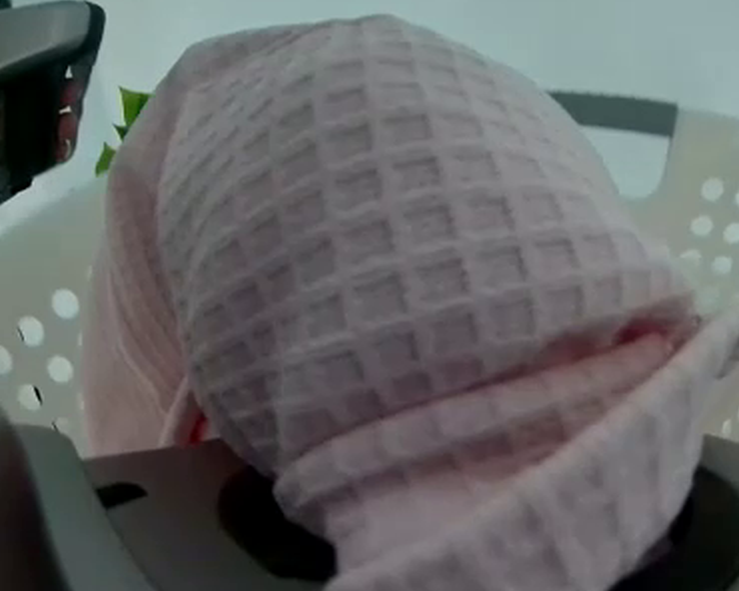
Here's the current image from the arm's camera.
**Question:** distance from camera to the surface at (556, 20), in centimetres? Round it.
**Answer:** Close to 24 cm.

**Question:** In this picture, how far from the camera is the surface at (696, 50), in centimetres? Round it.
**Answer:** Close to 14 cm.

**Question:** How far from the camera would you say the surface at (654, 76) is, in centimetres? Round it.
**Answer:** 19 cm, roughly.

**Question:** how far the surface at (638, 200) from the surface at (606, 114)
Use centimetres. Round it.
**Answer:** approx 12 cm

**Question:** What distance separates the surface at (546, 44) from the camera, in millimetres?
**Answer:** Close to 266 mm.

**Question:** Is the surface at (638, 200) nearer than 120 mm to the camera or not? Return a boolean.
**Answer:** false

